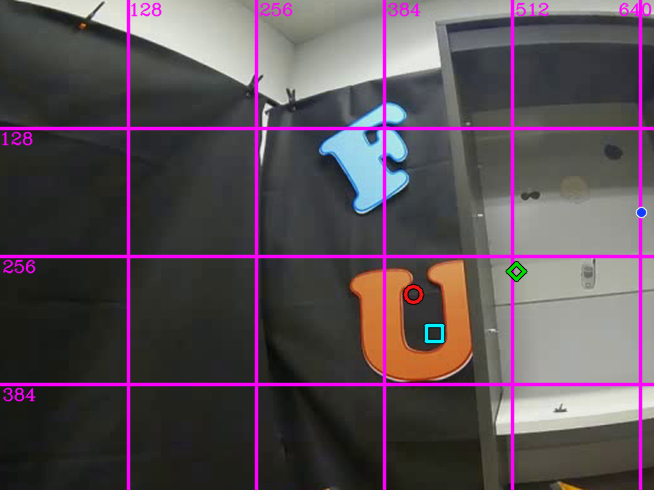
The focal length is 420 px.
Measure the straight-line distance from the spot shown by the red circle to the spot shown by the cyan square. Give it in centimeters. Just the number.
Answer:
11.3
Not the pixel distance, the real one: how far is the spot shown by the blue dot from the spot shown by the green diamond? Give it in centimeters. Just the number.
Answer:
26.6
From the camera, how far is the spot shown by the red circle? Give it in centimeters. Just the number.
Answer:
87.5
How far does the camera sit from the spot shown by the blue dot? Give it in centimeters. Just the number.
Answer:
56.0
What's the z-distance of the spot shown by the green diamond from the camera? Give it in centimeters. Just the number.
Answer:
63.7
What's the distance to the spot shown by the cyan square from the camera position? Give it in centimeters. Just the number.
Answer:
81.5
